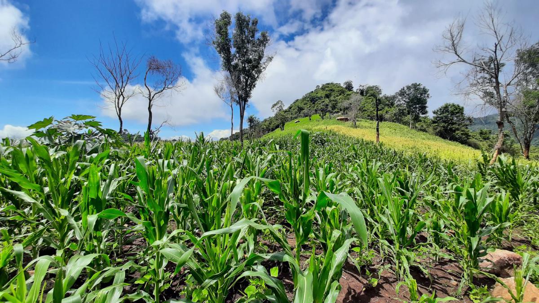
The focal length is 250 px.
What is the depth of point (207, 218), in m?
1.59
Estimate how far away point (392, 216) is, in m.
1.74
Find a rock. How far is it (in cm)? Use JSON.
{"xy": [500, 262], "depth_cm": 173.6}
